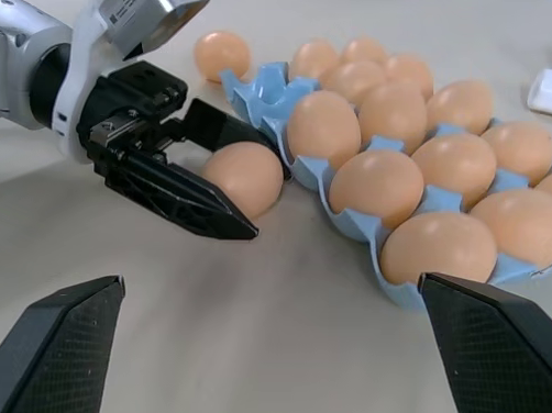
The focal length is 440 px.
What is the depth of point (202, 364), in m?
0.188
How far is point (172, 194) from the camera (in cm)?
21.2
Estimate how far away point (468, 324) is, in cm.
8.3
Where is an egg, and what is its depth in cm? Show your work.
Location: (452, 244)
Edge pixels: (381, 249), (494, 245)
Size in the image = √((494 - 381)² + (249 - 245)²) = 113 px
Physical size ≈ 4.9 cm
Distance = focal length · physical size / size in the image = 440 · 4.9 / 113 = 19.1 cm
